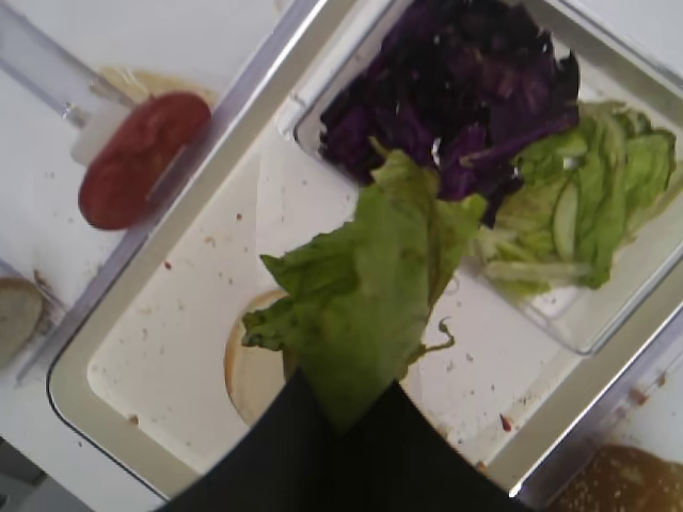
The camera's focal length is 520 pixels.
Q: Estimate the distance that separates the spot at <596, 53> and the spot at <30, 477>. Use metres. Leave out the unit.
A: 0.586
Q: Checking: how far is the spot at <30, 477> from my camera right now in metres? Leave out the unit.
A: 0.501
Q: If I'm looking through this camera, how far away is the spot at <515, 78> in metres? Leave out the unit.
A: 0.273
Q: How far into the scene is the spot at <188, 217>, counting from the camera in metres? Leave out the unit.
A: 0.314
Q: Less than 0.5 meters from the camera: is that where the spot at <596, 53> is? Yes or no?
A: Yes.
